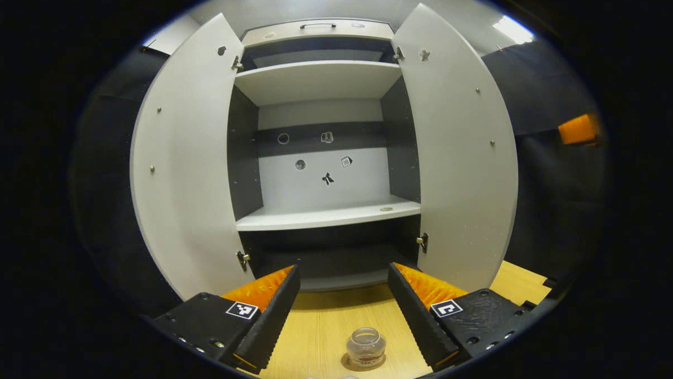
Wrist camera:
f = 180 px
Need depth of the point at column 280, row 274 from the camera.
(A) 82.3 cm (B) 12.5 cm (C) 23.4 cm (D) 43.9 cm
(B)
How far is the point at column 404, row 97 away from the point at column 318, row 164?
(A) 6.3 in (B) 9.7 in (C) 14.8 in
(C)
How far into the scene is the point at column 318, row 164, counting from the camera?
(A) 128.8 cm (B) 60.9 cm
(B)
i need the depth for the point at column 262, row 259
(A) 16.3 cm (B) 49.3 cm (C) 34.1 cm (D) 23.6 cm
(B)
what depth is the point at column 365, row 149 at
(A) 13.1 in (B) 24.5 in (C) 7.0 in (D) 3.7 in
(B)
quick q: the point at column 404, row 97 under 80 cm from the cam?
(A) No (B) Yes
(B)
